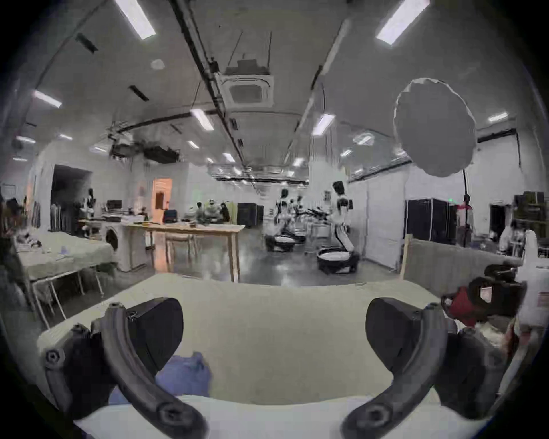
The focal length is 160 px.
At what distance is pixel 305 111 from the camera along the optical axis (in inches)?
167.48

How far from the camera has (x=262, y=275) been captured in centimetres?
239.6

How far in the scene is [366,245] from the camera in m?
3.099

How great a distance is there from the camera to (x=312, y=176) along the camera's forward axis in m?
5.857

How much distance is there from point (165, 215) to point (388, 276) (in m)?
3.666

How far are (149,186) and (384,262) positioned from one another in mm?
9159

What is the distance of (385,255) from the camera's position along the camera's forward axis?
8.380ft

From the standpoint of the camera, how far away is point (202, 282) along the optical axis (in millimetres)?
999

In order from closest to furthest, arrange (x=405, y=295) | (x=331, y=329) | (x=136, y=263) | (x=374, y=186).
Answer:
(x=331, y=329) < (x=405, y=295) < (x=136, y=263) < (x=374, y=186)

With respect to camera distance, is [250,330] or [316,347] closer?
[316,347]

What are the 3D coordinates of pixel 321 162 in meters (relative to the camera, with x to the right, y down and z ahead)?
(1.776, -2.196, 5.801)

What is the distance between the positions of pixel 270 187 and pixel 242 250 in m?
4.828

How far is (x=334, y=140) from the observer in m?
5.709

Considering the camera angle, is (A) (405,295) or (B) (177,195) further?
(B) (177,195)

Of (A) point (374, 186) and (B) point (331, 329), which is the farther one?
(A) point (374, 186)

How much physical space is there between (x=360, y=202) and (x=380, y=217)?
0.751 m

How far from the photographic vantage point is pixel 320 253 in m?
2.676

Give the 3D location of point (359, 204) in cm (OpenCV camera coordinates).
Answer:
(194.9, -36.1, 339.1)

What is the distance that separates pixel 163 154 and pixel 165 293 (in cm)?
666.6

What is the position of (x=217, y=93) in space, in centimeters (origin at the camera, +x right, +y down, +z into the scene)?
(-135.6, -298.1, 291.9)

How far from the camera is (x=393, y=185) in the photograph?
2402 millimetres

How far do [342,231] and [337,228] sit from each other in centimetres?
10.5

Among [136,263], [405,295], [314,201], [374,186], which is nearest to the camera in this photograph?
[405,295]
